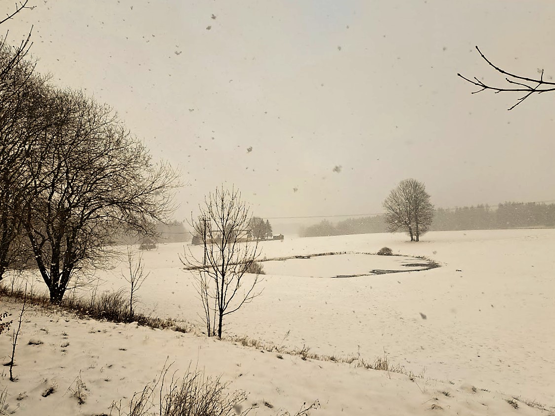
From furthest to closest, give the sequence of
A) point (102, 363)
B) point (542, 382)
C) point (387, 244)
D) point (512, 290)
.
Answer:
point (387, 244)
point (512, 290)
point (542, 382)
point (102, 363)

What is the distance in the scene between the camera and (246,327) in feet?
37.7

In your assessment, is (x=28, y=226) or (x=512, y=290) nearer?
(x=28, y=226)

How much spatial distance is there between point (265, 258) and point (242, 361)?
31.8 metres

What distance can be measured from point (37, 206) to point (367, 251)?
42.4 metres

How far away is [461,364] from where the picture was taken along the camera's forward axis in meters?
8.41

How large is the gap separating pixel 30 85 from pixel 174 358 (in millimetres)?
7249

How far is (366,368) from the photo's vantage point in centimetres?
626

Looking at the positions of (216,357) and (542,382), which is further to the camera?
(542,382)

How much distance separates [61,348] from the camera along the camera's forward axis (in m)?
5.11

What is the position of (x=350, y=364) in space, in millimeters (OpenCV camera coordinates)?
(1851, 3956, 6587)

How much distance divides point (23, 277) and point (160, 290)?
335 inches

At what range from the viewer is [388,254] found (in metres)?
38.1

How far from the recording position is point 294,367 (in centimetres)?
581

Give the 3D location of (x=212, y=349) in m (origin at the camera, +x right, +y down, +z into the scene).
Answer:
(-1.58, 3.48, 6.39)

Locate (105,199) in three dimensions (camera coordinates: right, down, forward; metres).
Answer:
(-6.57, -0.32, 9.98)

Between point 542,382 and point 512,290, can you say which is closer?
point 542,382

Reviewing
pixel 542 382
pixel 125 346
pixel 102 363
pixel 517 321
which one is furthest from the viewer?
pixel 517 321

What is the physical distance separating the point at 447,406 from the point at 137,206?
36.4 ft

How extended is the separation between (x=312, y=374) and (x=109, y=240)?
32.8ft

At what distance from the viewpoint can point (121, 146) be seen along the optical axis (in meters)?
10.8

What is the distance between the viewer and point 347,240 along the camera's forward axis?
57092 mm

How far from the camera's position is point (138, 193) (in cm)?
1067
